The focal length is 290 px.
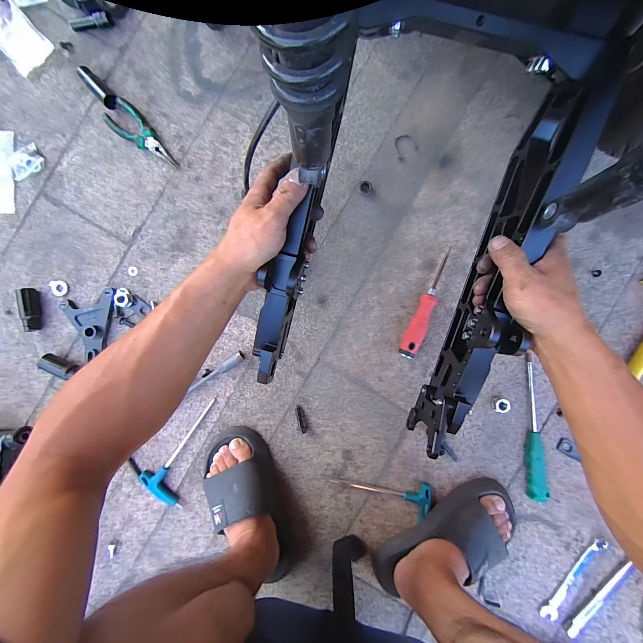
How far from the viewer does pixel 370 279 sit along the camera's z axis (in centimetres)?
52.1

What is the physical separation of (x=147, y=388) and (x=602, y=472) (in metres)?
0.383

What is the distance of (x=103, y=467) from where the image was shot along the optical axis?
21.7 centimetres

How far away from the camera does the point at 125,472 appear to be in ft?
1.679

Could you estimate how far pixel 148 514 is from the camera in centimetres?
51.1

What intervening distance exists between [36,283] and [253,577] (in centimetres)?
60.7

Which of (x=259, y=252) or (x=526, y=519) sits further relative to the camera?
(x=526, y=519)

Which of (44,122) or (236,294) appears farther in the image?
(44,122)

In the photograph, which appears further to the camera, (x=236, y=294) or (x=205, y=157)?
(x=205, y=157)

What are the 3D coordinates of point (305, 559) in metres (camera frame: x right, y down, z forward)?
(-0.028, 0.420, 0.507)

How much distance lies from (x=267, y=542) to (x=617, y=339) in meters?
0.678

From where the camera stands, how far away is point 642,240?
19.68 inches

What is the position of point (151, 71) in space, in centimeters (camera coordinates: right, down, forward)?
(-31.3, -45.9, 52.9)

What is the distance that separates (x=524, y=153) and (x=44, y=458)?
1.709 feet

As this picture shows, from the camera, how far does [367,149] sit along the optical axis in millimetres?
519

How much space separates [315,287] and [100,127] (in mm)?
492

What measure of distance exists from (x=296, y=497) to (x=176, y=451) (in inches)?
8.96

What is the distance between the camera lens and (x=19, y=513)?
0.175 meters

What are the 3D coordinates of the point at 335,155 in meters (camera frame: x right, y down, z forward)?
(0.024, -0.300, 0.521)

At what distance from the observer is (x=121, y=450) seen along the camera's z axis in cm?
23.1

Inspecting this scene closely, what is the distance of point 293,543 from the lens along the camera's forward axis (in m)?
0.505
